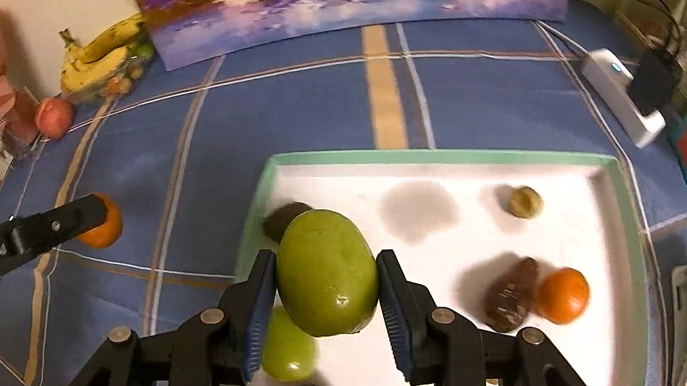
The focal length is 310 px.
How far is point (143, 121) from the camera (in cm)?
35.4
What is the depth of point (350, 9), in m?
0.336
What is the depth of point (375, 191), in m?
0.234
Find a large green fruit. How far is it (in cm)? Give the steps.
Pixel: (325, 263)
Edge pixels: (276, 278), (375, 265)
Apparent span = √((375 − 276)² + (278 − 265)²) = 100 px
Actual span ≈ 3.4 cm
Depth = focal length × actual span / apparent span = 310 × 3.4 / 100 = 10.5 cm
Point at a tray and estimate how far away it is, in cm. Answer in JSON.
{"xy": [429, 206], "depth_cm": 21.8}
